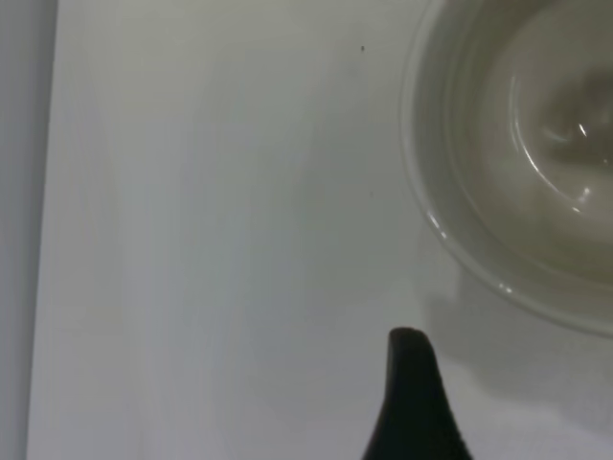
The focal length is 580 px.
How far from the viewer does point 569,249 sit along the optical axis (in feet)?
0.647

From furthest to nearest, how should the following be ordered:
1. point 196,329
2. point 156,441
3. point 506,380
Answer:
point 156,441, point 196,329, point 506,380

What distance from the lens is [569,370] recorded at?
0.204m

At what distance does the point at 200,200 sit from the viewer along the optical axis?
0.277 m

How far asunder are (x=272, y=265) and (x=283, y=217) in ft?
0.078

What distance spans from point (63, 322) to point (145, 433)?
0.082 meters

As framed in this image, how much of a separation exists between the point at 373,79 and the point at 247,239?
0.092m

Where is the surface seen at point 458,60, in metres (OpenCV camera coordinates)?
(0.050, -0.060, 0.202)

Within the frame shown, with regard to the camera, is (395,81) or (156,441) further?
(156,441)

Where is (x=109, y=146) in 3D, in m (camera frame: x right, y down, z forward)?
(-0.104, -0.047, 0.302)

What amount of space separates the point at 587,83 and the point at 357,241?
9.9 cm

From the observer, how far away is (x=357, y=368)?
0.249 meters

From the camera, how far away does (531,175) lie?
0.653 feet

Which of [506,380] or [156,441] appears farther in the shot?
[156,441]

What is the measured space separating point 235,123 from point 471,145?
105mm

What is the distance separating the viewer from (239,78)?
0.826ft

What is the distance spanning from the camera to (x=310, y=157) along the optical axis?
241mm

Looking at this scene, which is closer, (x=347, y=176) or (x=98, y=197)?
(x=347, y=176)

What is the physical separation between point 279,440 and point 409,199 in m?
0.136

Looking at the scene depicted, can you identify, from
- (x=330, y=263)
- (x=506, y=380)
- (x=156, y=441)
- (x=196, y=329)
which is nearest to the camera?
(x=506, y=380)

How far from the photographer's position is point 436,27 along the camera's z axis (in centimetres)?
20.2

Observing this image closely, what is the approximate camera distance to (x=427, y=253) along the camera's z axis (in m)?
0.222

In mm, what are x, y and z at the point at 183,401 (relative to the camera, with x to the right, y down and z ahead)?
(-68, 86, 310)
